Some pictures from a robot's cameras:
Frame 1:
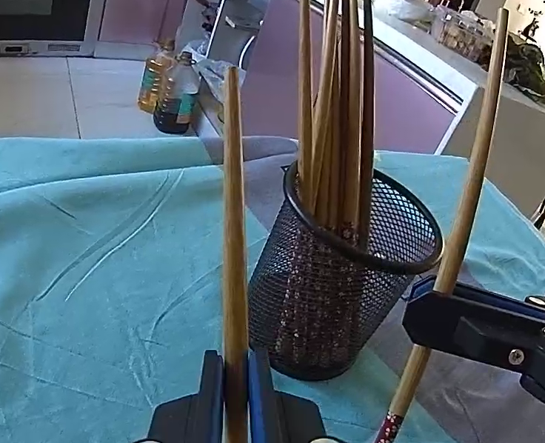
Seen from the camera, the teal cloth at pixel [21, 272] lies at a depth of 22.6 cm.
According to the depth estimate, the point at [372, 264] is 18.9 cm from the camera.
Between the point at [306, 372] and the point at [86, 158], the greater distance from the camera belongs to the point at [86, 158].
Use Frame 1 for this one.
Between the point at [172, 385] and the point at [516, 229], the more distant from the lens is the point at [516, 229].
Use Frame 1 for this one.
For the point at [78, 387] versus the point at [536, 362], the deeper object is the point at [78, 387].
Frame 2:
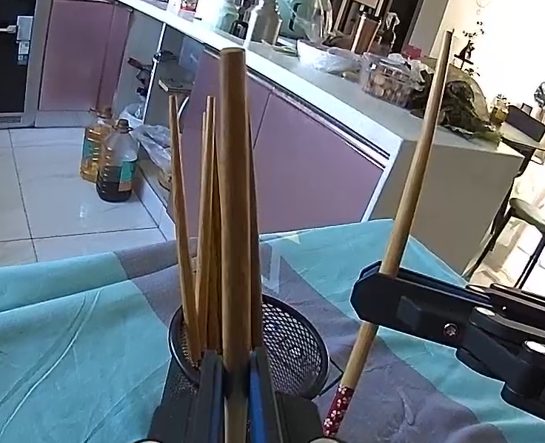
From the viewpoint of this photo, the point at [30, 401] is 24.6 cm away.
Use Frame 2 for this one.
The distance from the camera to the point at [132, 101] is 193.8 cm.
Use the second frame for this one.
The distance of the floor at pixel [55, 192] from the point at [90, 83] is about 80.3 cm.
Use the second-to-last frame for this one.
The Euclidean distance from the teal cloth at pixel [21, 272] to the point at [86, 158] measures 11.5 cm.
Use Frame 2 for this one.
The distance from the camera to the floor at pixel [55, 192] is 177.6 cm.
